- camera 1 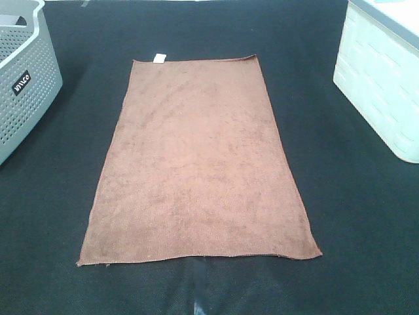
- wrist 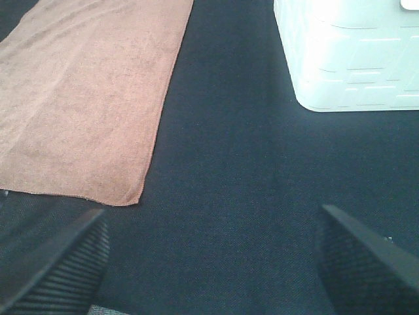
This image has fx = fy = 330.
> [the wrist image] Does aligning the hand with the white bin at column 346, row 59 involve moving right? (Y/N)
Y
